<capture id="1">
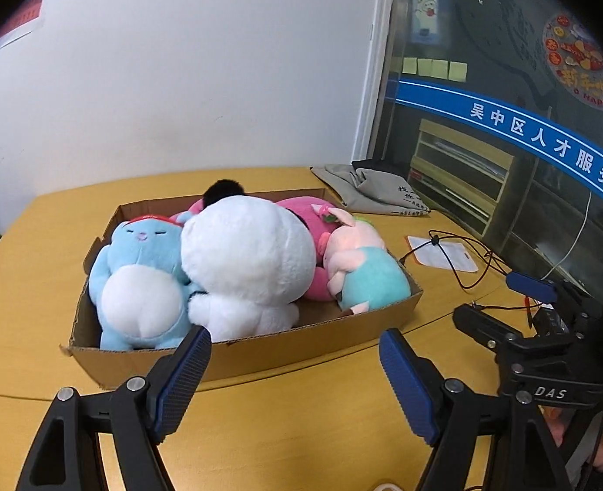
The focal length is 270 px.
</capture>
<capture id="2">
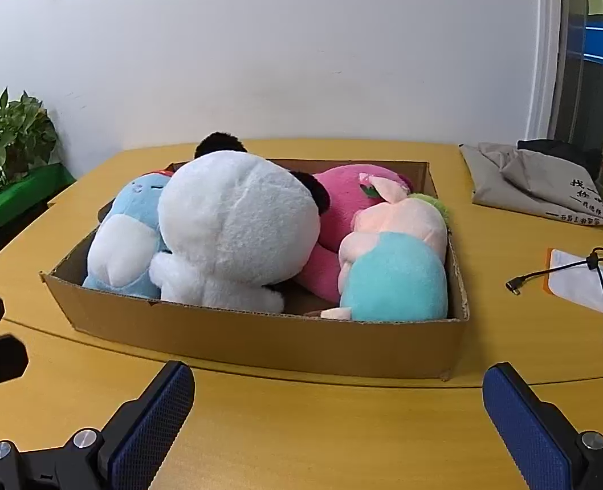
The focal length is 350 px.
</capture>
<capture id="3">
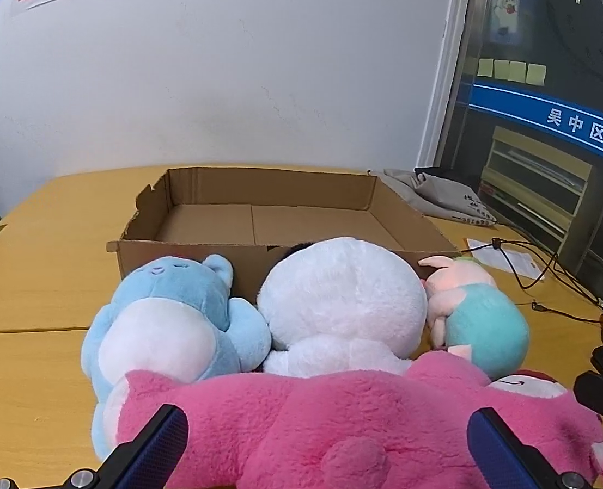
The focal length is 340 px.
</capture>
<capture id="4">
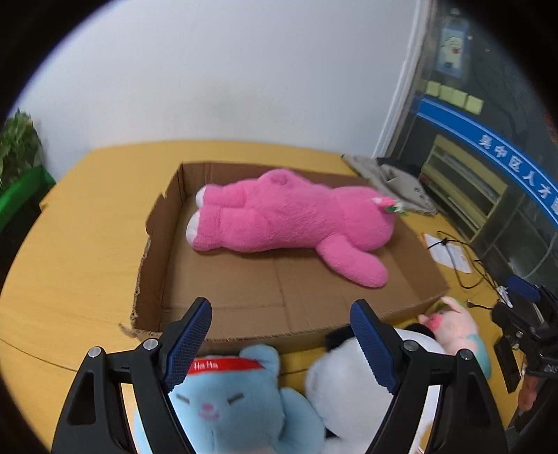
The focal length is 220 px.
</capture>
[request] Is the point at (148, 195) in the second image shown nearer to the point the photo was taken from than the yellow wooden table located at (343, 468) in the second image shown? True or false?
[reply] False.
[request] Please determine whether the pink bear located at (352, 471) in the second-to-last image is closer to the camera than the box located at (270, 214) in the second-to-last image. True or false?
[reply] True.
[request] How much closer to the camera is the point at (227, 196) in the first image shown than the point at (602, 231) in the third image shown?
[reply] 30.2 cm.
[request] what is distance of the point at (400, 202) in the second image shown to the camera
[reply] ~33.5 cm.
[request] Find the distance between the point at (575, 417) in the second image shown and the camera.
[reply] ~22.2 cm.
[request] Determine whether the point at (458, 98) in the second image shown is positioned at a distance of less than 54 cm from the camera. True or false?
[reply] False.
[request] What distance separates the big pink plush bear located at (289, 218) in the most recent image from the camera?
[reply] ~29.3 cm.
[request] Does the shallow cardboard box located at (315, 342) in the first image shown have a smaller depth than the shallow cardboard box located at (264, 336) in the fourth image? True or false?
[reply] False.
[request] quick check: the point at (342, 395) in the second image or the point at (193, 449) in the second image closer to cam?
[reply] The point at (193, 449) in the second image.
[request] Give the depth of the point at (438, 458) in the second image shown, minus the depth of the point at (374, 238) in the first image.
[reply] -16.0 cm.
